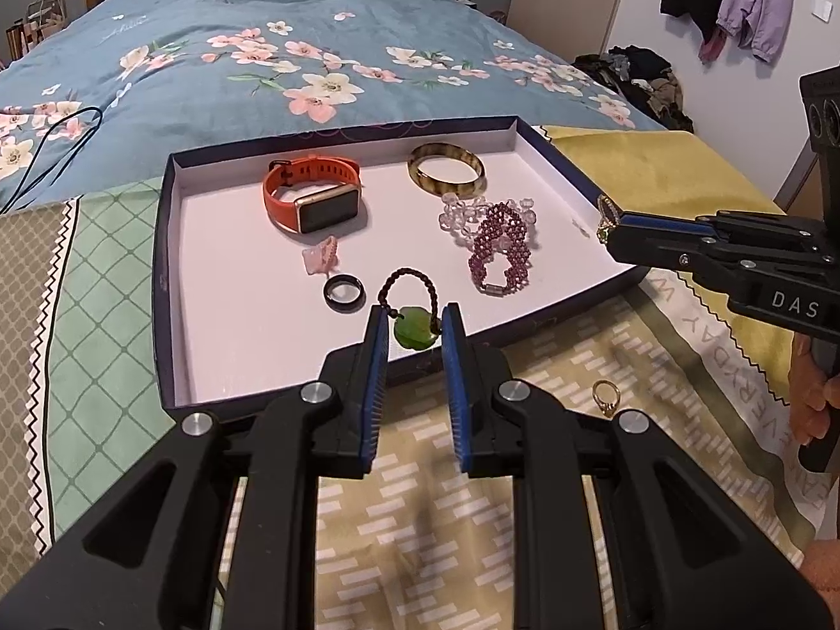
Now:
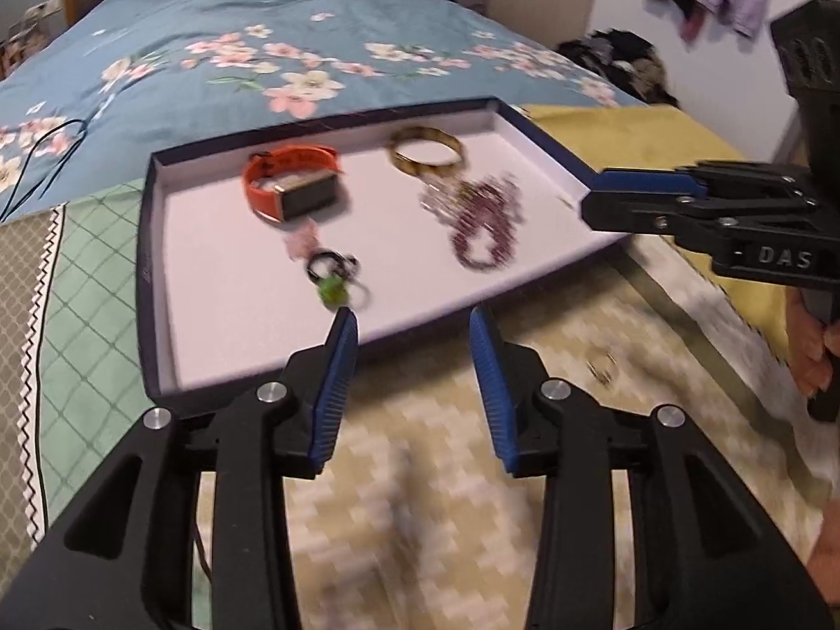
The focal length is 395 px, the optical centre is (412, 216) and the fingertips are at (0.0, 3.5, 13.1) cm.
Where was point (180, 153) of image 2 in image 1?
[199, 155]
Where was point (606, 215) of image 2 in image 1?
[632, 249]
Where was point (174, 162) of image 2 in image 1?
[193, 165]
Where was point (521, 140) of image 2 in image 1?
[540, 162]
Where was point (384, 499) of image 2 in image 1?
[390, 517]
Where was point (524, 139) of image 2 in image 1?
[543, 161]
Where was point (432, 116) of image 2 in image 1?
[454, 133]
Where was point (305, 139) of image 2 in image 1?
[326, 150]
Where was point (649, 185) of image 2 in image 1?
[675, 226]
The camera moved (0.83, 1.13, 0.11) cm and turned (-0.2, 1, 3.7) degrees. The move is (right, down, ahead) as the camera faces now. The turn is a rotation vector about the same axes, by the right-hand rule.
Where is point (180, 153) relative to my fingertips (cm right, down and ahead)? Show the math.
Same point in image 1: (199, 155)
Lens distortion: too large to triangulate
Depth ≈ 24.6 cm
Right of the camera ≈ -16.7 cm
Down from the camera ≈ -4.5 cm
Offset = (right, down, depth) - fingertips = (-16.7, -4.5, 24.6) - (0.0, 3.5, 13.1) = (-16.7, -8.0, 11.5) cm
Between the fingers? no
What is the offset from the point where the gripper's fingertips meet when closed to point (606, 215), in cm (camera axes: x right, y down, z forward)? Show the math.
Same point in image 1: (632, 249)
Lens distortion: too large to triangulate
Depth ≈ 15.7 cm
Right of the camera ≈ 8.4 cm
Down from the camera ≈ 0.0 cm
Offset = (right, down, depth) - fingertips = (8.4, 0.0, 15.7) - (0.0, 3.5, 13.1) = (8.4, -3.5, 2.6) cm
Between the fingers? no
